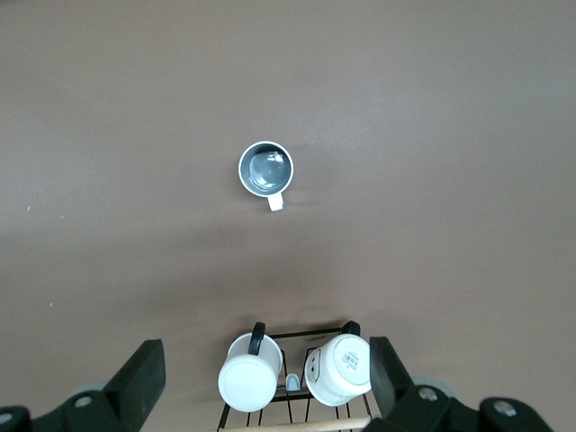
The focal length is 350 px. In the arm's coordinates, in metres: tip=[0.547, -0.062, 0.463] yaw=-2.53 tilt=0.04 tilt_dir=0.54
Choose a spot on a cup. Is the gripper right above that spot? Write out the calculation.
Cup: at (265, 166)
Where the gripper would land: (291, 221)
Offset right in the image ≈ -0.042 m
Offset up in the image ≈ 0.097 m
Image right, in the arm's axes = (cos(yaw), sin(yaw)) = (cos(-2.53), sin(-2.53)) = (-0.819, -0.574)
Image up, in the arm's axes = (-sin(yaw), cos(yaw)) = (0.574, -0.819)
Move = offset right × image right + offset up × image up = -0.042 × (-0.819, -0.574) + 0.097 × (0.574, -0.819) = (0.090, -0.055) m
New position = tip + move = (0.547, -0.062) + (0.090, -0.055) = (0.637, -0.117) m
Distance to move = √(0.090² + (-0.055)²) = 0.105 m
Lined up (within 0.02 m)? 0.105 ≥ 0.02, so no
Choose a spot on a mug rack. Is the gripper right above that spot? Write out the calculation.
Mug rack: at (348, 328)
Where the gripper would land: (291, 221)
Offset right in the image ≈ 0.094 m
Offset up in the image ≈ -0.171 m
Image right, in the arm's axes = (cos(yaw), sin(yaw)) = (cos(-2.53), sin(-2.53)) = (-0.819, -0.574)
Image up, in the arm's axes = (-sin(yaw), cos(yaw)) = (0.574, -0.819)
Move = offset right × image right + offset up × image up = 0.094 × (-0.819, -0.574) + (-0.171) × (0.574, -0.819) = (-0.175, 0.086) m
New position = tip + move = (0.547, -0.062) + (-0.175, 0.086) = (0.372, 0.024) m
Distance to move = √((-0.175)² + 0.086²) = 0.195 m
Lined up (within 0.02 m)? 0.195 ≥ 0.02, so no
